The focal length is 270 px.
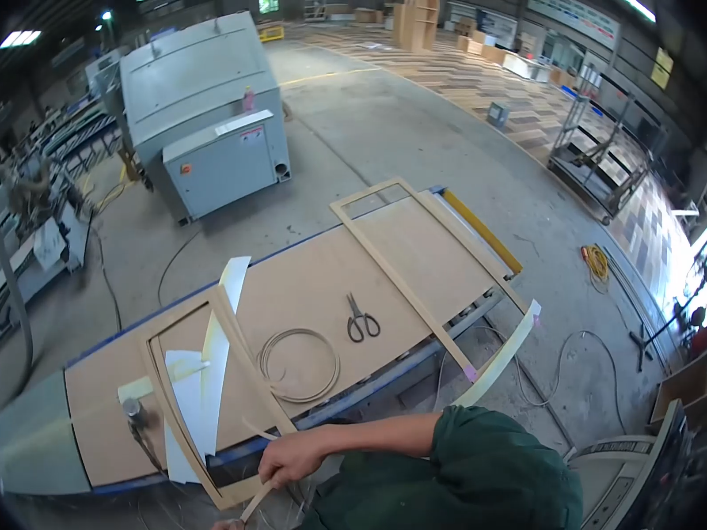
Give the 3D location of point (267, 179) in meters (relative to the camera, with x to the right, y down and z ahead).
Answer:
(-0.632, -0.634, 1.869)

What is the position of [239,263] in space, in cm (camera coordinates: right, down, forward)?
(-47.8, -0.6, 106.9)

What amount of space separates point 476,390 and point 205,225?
6.983 feet

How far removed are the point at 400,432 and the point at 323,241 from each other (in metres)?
0.87

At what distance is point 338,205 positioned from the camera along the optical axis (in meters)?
1.29

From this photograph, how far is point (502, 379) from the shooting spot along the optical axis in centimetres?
138.5

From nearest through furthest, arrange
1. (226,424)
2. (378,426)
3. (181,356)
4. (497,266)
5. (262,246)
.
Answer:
1. (378,426)
2. (226,424)
3. (181,356)
4. (497,266)
5. (262,246)

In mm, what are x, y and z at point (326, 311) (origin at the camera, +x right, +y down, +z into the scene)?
(-98, 167, 970)

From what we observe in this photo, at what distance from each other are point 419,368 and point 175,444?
1.25 meters

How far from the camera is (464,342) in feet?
5.43

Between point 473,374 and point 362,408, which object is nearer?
point 473,374

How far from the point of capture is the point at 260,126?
1.52 metres

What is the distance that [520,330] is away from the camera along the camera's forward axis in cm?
94.3

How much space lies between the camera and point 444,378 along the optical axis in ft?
4.62

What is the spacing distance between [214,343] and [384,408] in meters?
0.92

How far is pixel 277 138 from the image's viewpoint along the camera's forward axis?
1.72 metres

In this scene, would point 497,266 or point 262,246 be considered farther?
point 262,246

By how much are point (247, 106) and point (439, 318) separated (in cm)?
166.7

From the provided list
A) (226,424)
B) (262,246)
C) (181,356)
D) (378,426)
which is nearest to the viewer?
(378,426)

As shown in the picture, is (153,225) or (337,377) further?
(153,225)

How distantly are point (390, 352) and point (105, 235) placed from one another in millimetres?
2792

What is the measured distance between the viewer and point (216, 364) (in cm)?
82.8

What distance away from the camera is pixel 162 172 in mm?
1477
